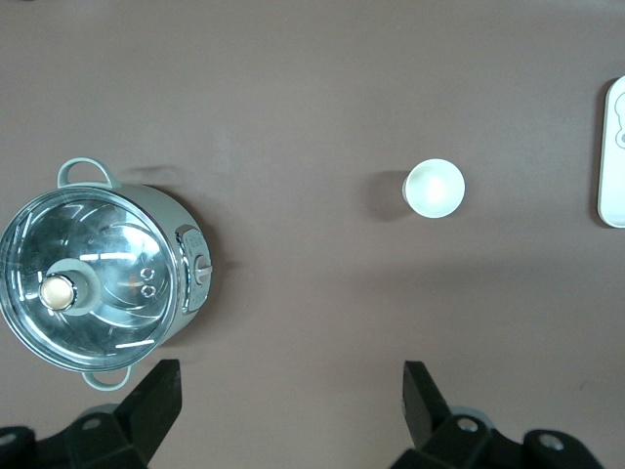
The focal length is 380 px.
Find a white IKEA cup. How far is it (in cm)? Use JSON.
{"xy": [433, 190], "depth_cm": 51.5}
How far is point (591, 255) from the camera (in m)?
0.579
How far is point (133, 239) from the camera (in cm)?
52.7
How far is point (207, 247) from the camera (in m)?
0.551
